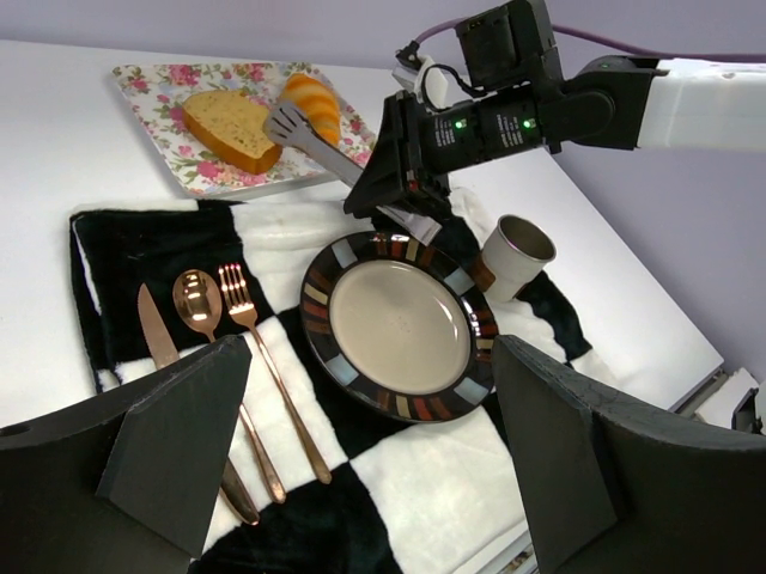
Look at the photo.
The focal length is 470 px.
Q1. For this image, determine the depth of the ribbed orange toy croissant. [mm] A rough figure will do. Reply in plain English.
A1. Close to 600 millimeters.

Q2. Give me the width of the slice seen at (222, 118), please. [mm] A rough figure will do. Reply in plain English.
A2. About 121 millimeters, judging by the image.

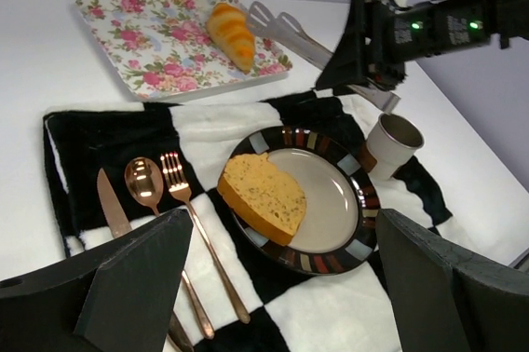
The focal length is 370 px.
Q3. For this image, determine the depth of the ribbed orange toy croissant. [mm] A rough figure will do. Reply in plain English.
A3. Close to 593 millimeters.

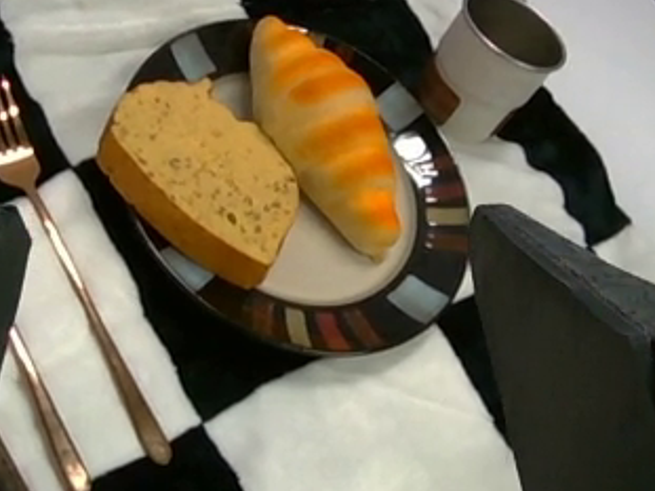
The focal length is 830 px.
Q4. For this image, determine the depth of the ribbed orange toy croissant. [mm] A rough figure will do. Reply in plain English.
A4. Close to 464 millimeters.

